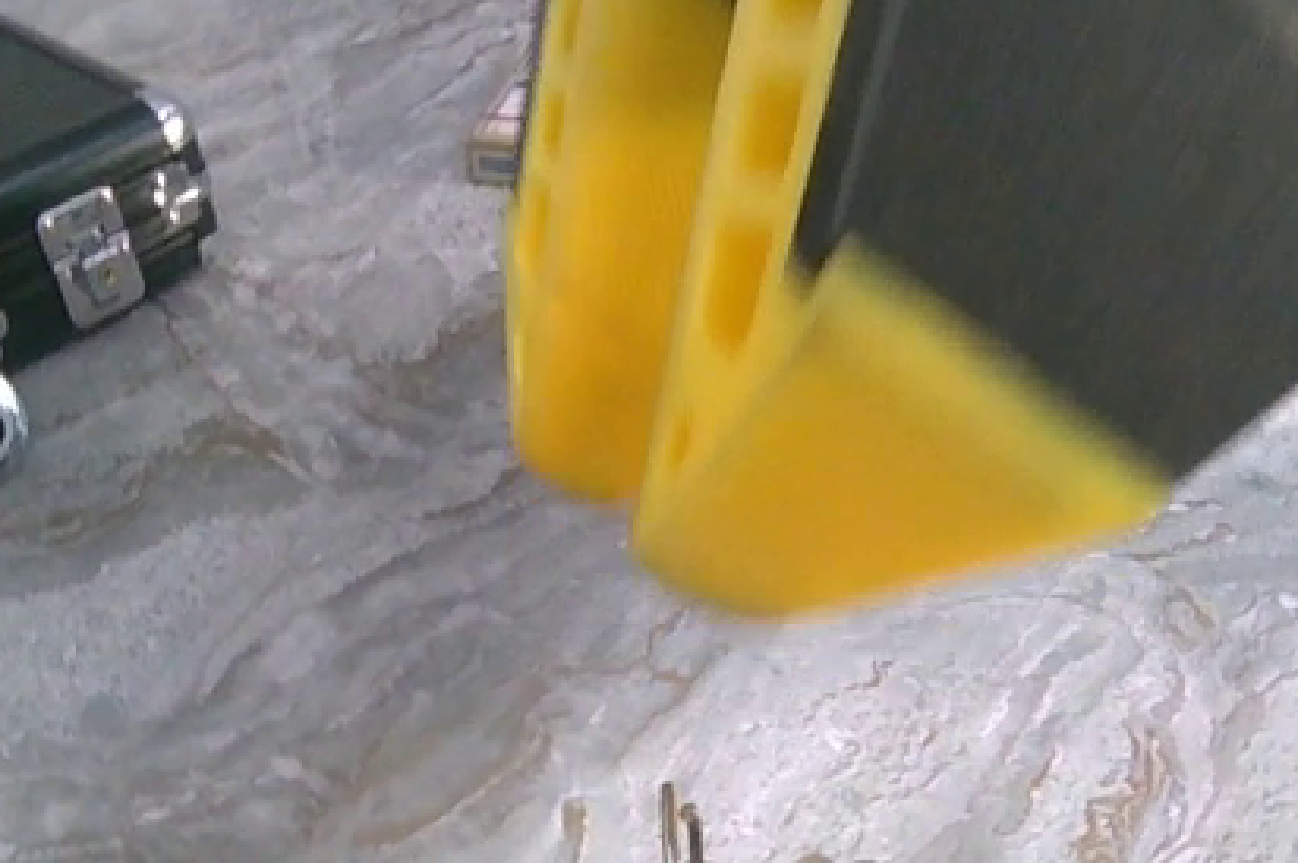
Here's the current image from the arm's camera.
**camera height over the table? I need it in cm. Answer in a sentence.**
It's 25.5 centimetres up.

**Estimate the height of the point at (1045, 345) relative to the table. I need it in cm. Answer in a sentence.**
Its height is 20.4 centimetres.

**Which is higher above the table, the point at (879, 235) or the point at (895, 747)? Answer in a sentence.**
It's the point at (879, 235).

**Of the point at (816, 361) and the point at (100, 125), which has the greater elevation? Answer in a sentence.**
The point at (816, 361) is higher.

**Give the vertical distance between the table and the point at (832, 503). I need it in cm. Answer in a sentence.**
Its height is 18.9 centimetres.

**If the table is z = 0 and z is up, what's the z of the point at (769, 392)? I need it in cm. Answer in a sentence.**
Its height is 19.9 centimetres.

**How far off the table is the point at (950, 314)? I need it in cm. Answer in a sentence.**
Its height is 20.7 centimetres.

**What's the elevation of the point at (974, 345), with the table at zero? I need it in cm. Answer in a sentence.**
It's 20.4 centimetres up.

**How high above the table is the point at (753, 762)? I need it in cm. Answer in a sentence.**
Its height is 0.0 centimetres.

